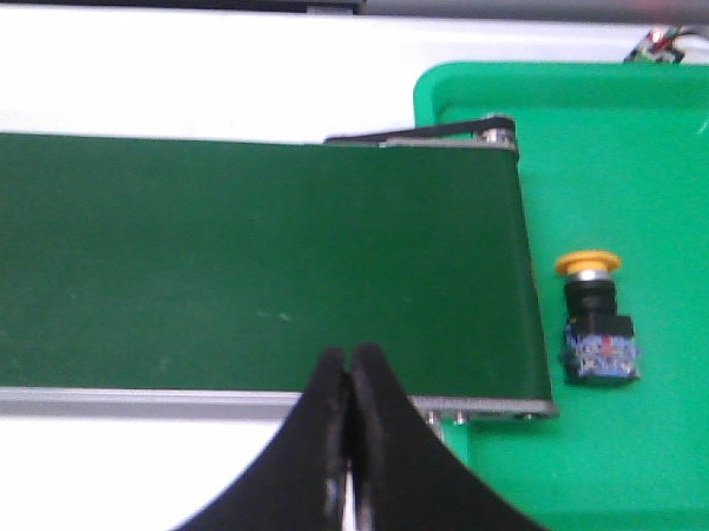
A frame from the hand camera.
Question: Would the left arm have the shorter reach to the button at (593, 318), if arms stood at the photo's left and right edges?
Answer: No

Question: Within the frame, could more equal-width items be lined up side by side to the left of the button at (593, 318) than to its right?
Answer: Yes

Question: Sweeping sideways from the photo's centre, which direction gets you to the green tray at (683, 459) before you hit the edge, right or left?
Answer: Right

